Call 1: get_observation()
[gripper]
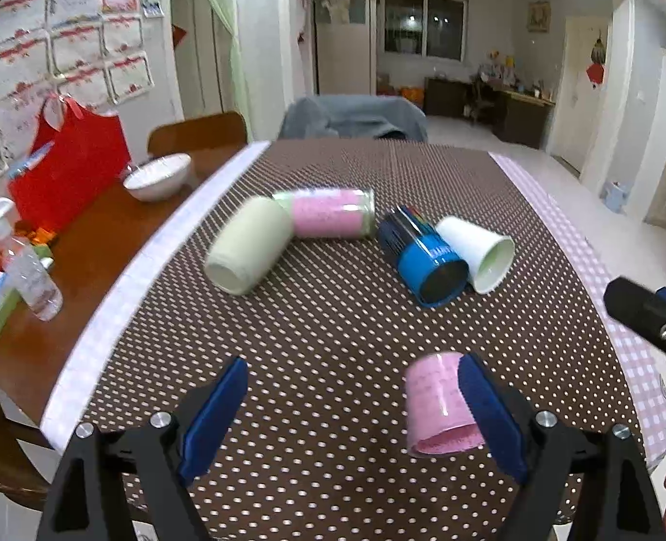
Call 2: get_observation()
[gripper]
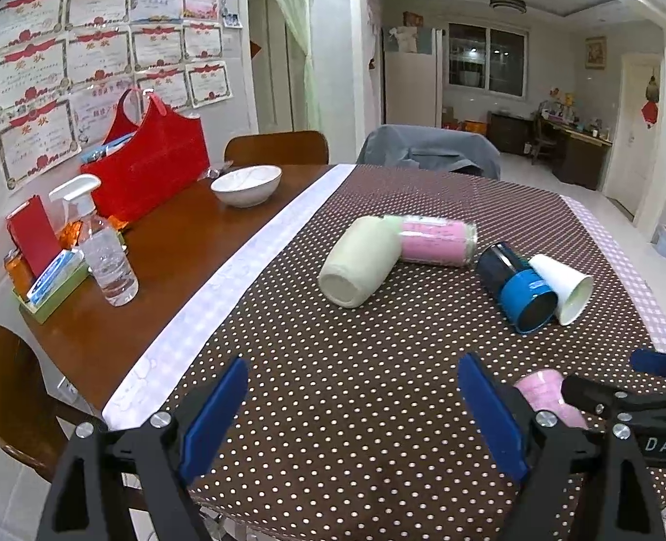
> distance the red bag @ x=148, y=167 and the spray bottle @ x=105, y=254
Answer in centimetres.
44.9
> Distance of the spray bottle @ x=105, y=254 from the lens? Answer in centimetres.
36.3
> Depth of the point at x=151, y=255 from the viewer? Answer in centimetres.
51.4
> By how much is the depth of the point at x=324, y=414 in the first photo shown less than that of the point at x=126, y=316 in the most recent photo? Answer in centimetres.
14.7
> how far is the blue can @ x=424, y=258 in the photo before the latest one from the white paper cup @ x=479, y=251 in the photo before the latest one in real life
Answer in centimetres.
6.5
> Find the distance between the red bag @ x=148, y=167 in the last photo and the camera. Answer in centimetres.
68.6
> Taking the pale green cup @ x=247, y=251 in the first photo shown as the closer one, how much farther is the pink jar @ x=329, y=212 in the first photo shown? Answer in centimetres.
5.6
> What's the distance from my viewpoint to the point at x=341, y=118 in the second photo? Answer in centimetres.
221.6
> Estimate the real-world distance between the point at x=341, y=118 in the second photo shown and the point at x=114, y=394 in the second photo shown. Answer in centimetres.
241.8
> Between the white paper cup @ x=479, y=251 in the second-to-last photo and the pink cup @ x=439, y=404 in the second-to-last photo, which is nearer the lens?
pink cup
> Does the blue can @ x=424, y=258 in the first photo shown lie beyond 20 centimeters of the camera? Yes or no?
Yes.
